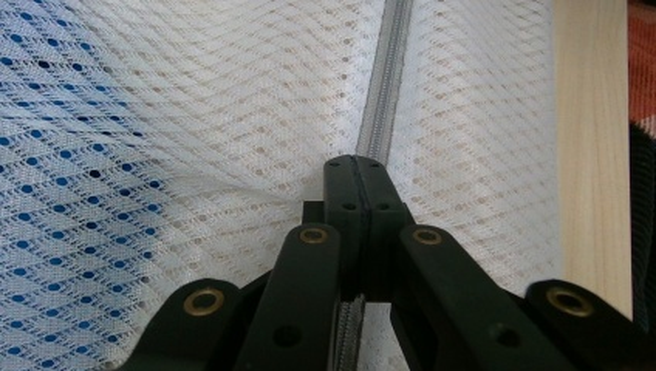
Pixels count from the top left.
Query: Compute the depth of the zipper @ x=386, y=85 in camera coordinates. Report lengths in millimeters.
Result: Roughly 115 mm from the viewpoint.
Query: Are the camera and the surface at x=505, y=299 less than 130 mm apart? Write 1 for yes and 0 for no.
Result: 1
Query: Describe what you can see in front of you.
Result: Your black gripper, with brass-coloured rings at its joints, is over white mesh fabric with a grey zip running through it. Something blue shows through the mesh on the left. On the right there is a strip of pale wood, with something reddish-orange and something dark beyond it.
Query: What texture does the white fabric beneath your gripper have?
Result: An open mesh with small holes
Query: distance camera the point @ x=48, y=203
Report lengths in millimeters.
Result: The depth is 88 mm.
